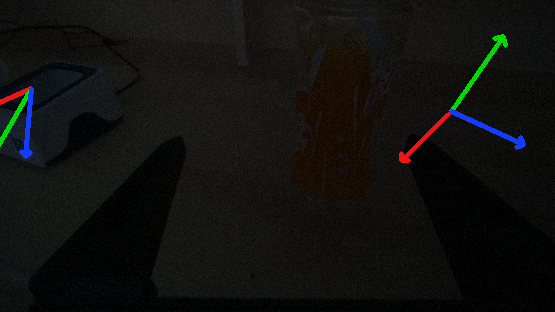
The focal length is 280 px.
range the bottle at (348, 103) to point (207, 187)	6 inches
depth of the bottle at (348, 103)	7 inches
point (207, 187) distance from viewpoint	11 inches
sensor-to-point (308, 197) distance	10 inches
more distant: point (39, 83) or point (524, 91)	point (524, 91)
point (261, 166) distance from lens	11 inches
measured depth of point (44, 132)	11 inches
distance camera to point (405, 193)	10 inches
